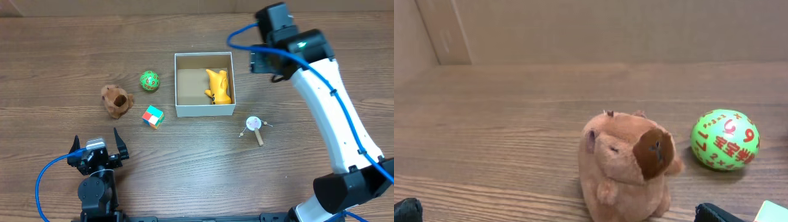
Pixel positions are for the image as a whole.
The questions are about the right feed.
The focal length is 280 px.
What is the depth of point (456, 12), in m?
0.630
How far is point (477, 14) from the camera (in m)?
0.617
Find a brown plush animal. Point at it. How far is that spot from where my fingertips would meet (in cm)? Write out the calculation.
Where the fingertips would meet: at (557, 213), depth ≈ 9.5 cm
Brown plush animal: at (625, 172), depth ≈ 21.5 cm
Ahead = object depth - fingertip depth = 21.5 - 9.5 = 12.0 cm
Right of the fingertips ≈ 5.2 cm
Down from the fingertips ≈ 1.1 cm
Distance = √(ahead² + right² + down²) = √(12.0² + 5.2² + 1.1²) = 13.1 cm
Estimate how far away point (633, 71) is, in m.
0.550
